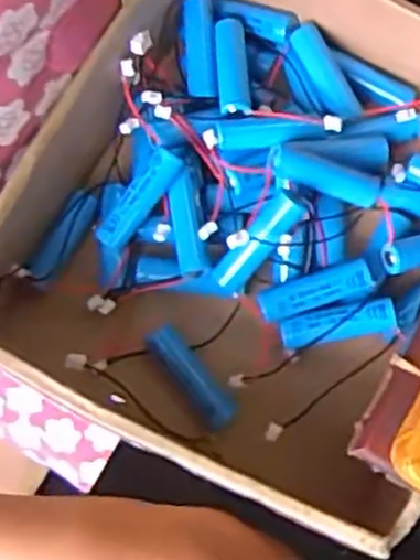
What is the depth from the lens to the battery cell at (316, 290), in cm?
34.1
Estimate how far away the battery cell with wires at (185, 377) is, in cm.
34.0
